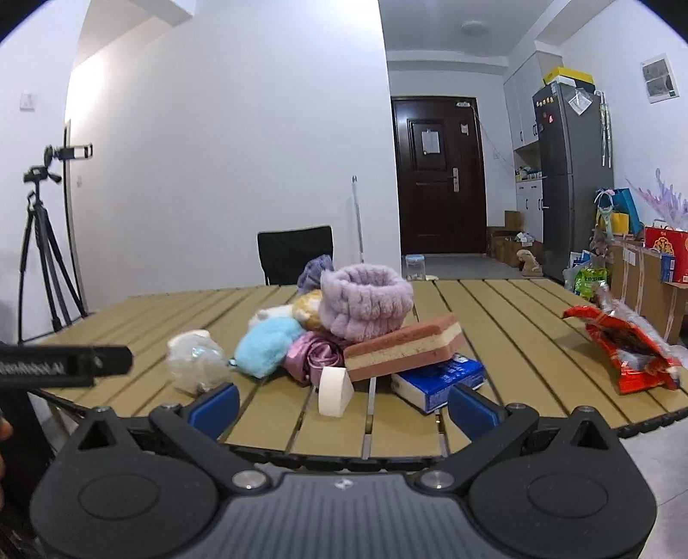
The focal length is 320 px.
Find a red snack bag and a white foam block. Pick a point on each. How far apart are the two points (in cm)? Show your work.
Red snack bag: pixel (607, 329), depth ~ 28.4 cm
White foam block: pixel (335, 391), depth ~ 26.3 cm
Offset in the image plane ~ 32.2 cm
Depth offset = 28.4 - 26.3 = 2.1 cm
Straight-line distance = sqrt(offset in the image plane**2 + depth offset**2) = sqrt(32.2**2 + 2.1**2) = 32.3 cm
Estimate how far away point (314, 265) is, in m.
0.377
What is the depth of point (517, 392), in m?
0.265
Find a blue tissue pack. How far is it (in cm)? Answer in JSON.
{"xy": [424, 387], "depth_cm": 25.3}
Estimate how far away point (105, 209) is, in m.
1.957
